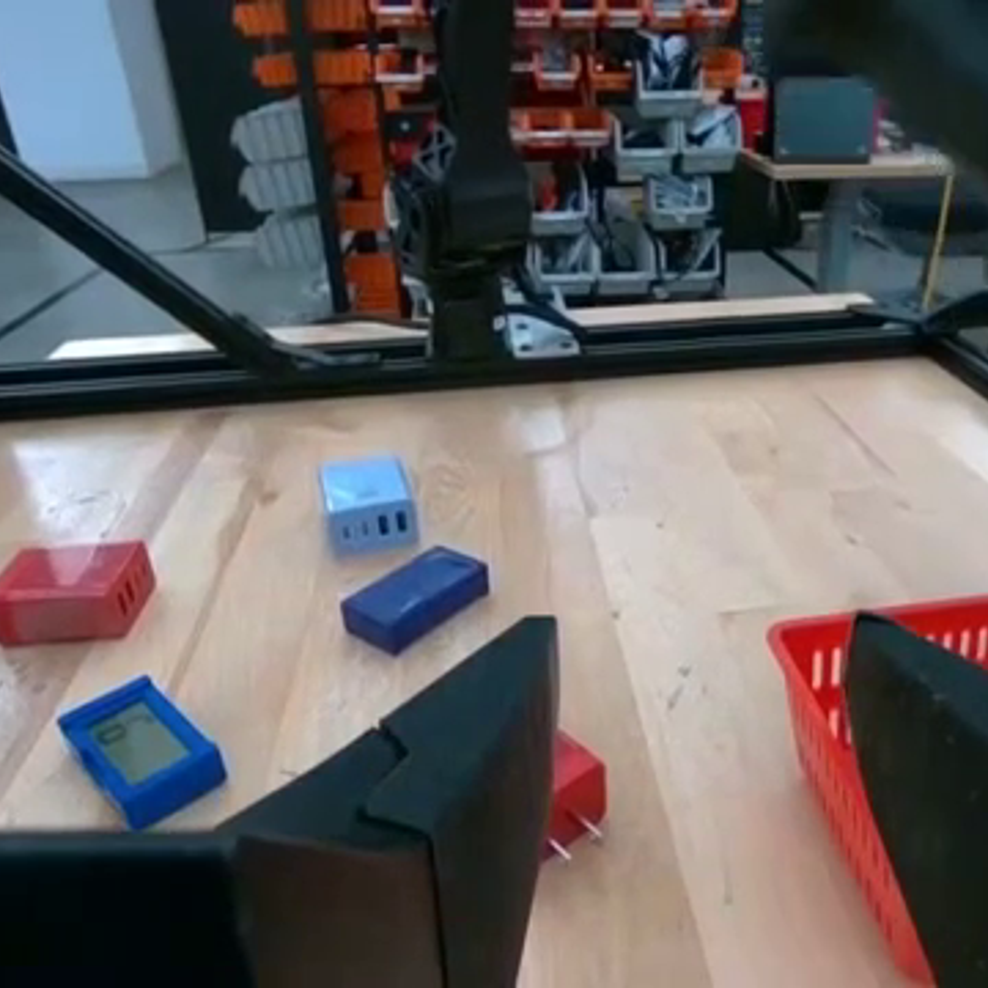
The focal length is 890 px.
Relative to the TCP, is the pink-red plug block seen at (69, 591) off to the right? Answer yes or no.
no

would 100 millimetres of forward travel leave the gripper short of the pink-red plug block seen at (69, 591)
Answer yes or no.
yes

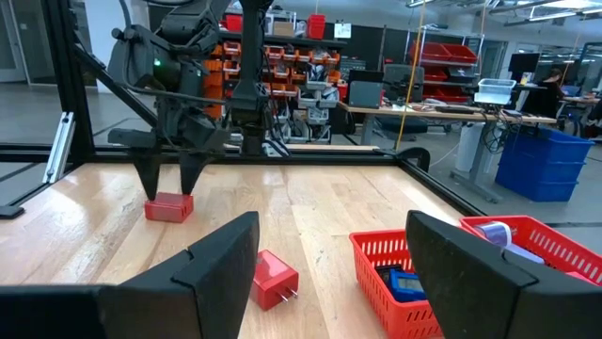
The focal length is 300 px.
Relative to the TCP, is the red charger block seen at (275, 286) off to the right? Answer yes or no.
no

would 70 millimetres of forward travel leave the gripper short of the red charger block seen at (275, 286)
Answer yes or no.
yes

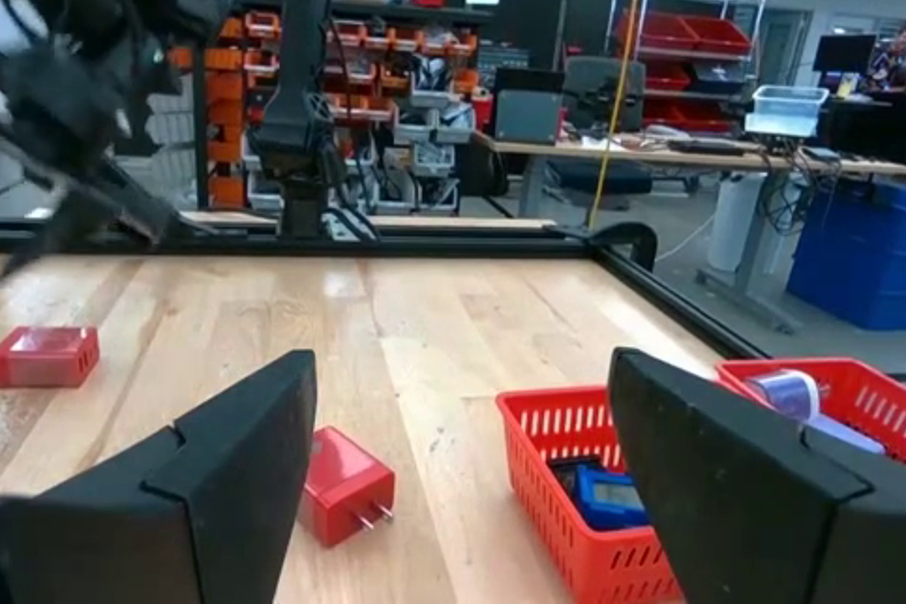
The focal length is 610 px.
Relative to the TCP, is the red charger block seen at (47, 357) off to the right? Answer yes or no.
no

would 100 millimetres of forward travel leave the gripper short of the red charger block seen at (47, 357)
Answer yes or no.
yes

